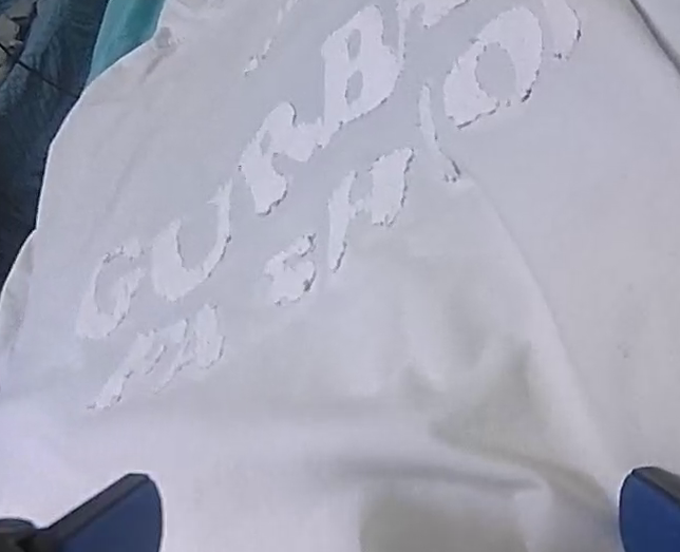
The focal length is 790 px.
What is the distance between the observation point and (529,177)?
0.191 metres

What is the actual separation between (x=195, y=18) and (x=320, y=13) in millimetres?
188

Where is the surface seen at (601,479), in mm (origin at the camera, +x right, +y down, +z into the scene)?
(53, 41, 150)

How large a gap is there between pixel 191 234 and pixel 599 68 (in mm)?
217

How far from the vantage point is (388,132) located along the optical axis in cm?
25.4

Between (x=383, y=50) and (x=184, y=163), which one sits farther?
(x=184, y=163)

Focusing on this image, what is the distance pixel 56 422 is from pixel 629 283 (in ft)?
0.920

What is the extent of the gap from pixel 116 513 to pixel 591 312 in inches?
4.16

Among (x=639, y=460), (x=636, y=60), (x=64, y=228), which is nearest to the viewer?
(x=639, y=460)

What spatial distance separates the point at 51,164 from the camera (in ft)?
1.661

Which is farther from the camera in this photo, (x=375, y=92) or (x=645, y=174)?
(x=375, y=92)

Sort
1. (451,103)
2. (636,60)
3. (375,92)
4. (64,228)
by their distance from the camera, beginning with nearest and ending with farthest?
(636,60) < (451,103) < (375,92) < (64,228)

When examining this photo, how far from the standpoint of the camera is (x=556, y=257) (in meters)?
0.175

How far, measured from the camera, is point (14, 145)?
101.7cm

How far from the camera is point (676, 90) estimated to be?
0.504 ft

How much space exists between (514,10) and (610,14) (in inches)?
1.68

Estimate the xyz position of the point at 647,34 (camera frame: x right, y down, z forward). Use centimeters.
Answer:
(7.1, -5.7, 16.8)

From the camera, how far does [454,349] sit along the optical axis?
0.613ft

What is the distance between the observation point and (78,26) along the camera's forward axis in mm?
982

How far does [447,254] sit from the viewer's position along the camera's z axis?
20.6cm

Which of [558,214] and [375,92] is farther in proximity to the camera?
[375,92]

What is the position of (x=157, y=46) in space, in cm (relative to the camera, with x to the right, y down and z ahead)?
(-12.4, -15.5, 50.8)

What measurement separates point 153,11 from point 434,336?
49.3 centimetres
